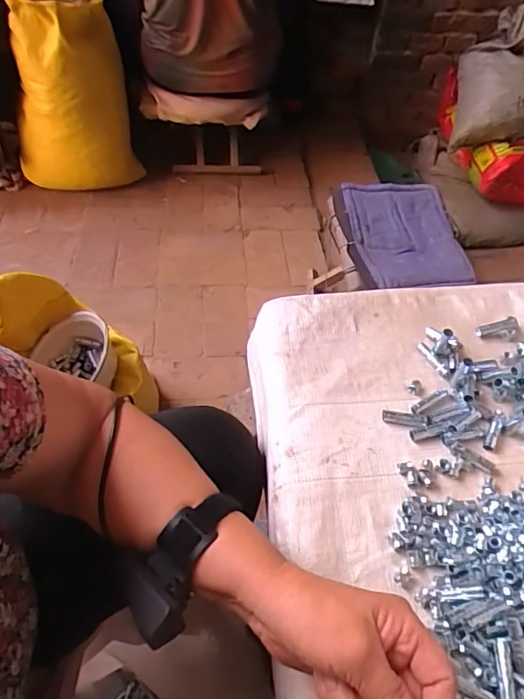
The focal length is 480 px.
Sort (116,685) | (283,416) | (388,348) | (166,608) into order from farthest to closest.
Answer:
1. (116,685)
2. (388,348)
3. (283,416)
4. (166,608)

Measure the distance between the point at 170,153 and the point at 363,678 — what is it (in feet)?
4.90

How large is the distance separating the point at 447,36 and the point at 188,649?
7.011 ft

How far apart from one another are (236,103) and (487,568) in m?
1.33

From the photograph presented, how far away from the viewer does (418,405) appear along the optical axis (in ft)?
1.65

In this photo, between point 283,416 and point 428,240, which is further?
point 428,240

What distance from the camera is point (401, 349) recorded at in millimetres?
555

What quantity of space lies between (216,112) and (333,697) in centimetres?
137.8

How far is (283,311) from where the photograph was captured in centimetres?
56.8

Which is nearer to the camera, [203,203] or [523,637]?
[523,637]

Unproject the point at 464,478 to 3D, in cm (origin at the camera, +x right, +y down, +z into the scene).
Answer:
(19.4, 12.3, 46.2)

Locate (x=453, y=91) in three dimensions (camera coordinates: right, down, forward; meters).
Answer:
(0.764, -1.030, 1.899)

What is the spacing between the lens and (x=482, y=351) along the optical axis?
1.851ft

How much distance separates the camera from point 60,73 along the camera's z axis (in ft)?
3.67

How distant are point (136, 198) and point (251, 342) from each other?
107.5 cm

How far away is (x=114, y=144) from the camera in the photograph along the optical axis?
1.29m

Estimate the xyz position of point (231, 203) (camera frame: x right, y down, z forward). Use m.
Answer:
(-0.096, -0.459, 1.507)

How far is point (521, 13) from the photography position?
172.2cm

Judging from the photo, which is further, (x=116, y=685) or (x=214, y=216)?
(x=214, y=216)

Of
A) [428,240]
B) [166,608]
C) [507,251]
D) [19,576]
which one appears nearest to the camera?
[166,608]

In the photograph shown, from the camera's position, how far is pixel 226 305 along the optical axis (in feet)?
4.12

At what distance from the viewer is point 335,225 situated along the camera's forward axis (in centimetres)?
106.7

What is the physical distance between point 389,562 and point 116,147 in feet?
4.14
